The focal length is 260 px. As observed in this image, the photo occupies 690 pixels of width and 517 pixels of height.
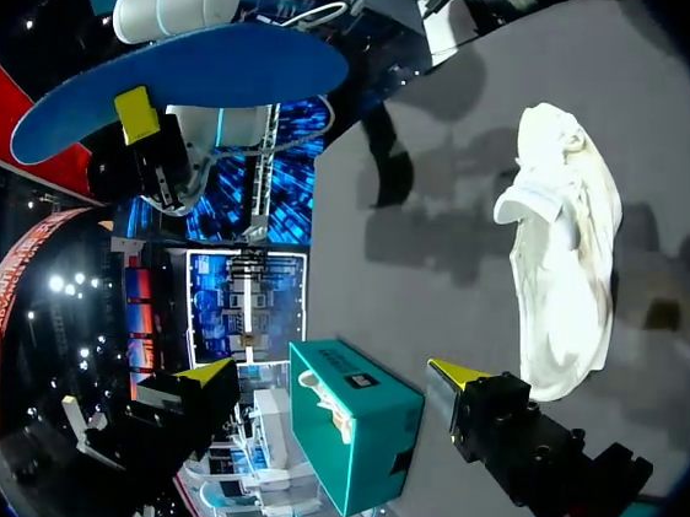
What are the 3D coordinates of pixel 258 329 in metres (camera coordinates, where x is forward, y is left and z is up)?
(4.962, 1.769, -1.440)

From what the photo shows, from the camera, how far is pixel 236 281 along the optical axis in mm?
5172

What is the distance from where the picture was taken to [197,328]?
189.13 inches

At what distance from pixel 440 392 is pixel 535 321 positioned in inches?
5.92

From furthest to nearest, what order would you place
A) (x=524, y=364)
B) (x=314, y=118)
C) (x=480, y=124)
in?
1. (x=314, y=118)
2. (x=480, y=124)
3. (x=524, y=364)

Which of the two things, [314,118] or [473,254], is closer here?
[473,254]

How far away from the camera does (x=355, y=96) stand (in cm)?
235.1

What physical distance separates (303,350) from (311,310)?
339 millimetres

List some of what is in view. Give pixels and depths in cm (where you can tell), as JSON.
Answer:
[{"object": "insole", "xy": [182, 87]}, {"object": "teal box", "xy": [352, 425], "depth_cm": 33.4}, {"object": "sneaker", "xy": [561, 259]}]

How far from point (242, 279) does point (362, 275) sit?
5148 mm

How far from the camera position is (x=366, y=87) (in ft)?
7.03

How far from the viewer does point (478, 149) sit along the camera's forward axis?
0.32 metres

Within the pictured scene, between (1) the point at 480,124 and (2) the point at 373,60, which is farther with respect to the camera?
(2) the point at 373,60

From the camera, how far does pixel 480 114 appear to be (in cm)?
30.6

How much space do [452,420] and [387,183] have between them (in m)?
0.51

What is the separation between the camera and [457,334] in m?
0.35

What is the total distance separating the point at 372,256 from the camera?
0.57 meters

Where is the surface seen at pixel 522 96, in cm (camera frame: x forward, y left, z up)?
(23.5, -23.6, 22.1)
